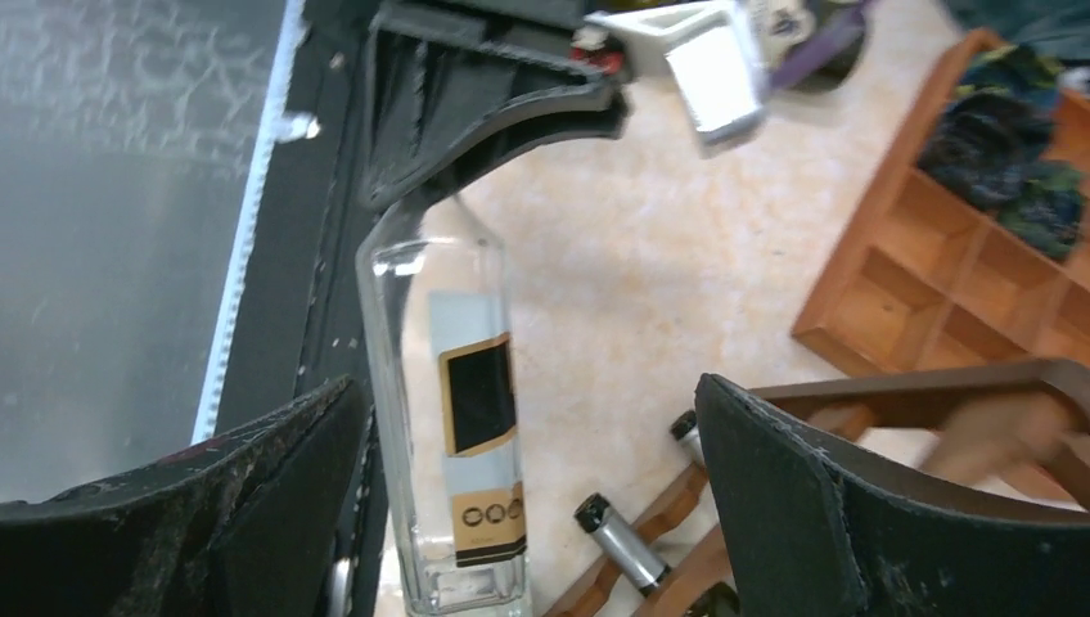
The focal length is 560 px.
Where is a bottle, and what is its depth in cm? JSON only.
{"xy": [429, 257], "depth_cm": 24.5}
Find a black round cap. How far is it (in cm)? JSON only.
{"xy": [591, 508], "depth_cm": 40.4}
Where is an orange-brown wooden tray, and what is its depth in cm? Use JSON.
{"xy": [936, 296], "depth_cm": 47.0}
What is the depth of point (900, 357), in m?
0.480
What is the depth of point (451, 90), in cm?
23.4
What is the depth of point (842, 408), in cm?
33.8
